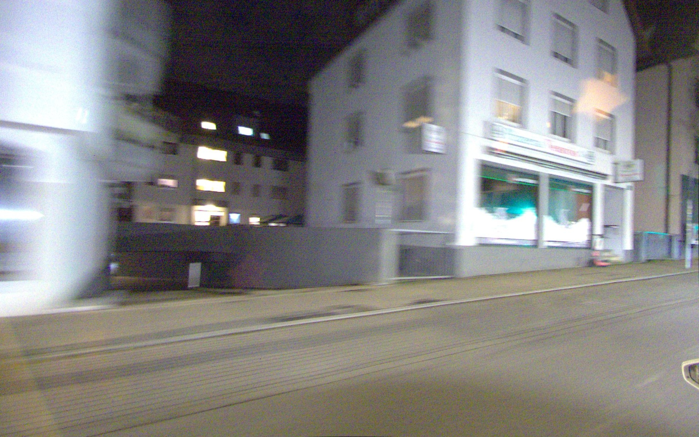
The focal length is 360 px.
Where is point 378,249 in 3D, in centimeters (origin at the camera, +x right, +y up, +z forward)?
(70, -71, 940)

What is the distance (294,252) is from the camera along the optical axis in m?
14.6

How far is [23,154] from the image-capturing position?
564 centimetres

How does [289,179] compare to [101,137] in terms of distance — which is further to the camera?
[289,179]

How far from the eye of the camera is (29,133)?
18.9 feet

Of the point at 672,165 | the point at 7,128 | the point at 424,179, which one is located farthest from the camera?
the point at 672,165

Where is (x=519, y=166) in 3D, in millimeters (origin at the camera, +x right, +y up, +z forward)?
(5596, 1751, 12009)

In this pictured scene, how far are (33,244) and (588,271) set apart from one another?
14.3 meters

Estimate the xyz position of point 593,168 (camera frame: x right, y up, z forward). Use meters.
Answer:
(9.74, 2.03, 14.48)

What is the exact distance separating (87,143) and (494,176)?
1166 centimetres

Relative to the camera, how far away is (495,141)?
1143 cm

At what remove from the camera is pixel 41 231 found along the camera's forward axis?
5.79 metres

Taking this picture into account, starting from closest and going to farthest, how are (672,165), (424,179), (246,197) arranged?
(424,179) → (672,165) → (246,197)

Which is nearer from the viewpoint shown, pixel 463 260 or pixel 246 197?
pixel 463 260

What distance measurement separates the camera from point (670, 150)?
61.9 ft

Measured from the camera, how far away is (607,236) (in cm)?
1598

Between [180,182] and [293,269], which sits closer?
[293,269]

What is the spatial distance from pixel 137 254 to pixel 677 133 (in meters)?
35.1

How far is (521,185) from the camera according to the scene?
1302 cm

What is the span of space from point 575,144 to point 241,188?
2813cm

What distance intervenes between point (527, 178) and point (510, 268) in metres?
3.14

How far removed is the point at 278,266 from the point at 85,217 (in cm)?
809

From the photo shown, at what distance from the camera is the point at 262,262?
18.2 meters
